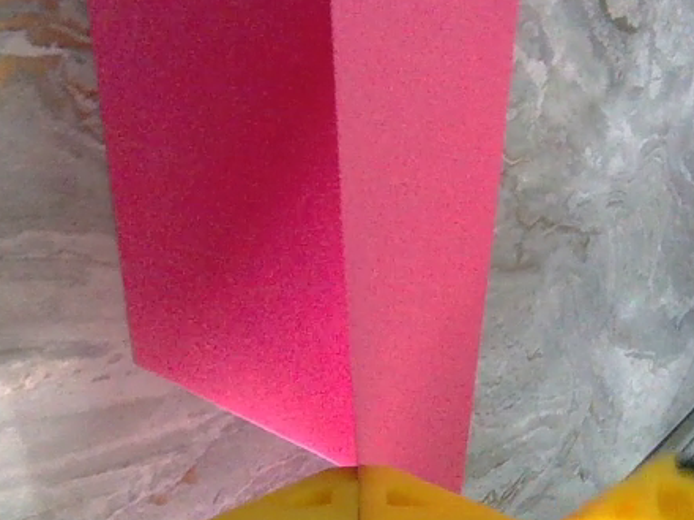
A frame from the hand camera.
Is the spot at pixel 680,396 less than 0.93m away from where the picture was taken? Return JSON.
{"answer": true}
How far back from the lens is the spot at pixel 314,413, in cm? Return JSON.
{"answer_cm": 8.5}
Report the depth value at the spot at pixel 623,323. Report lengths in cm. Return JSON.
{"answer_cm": 30.7}
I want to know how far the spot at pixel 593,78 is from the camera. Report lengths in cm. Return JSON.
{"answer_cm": 21.0}
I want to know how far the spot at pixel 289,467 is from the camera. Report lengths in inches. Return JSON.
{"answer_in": 6.2}
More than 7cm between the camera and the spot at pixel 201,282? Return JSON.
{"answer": true}
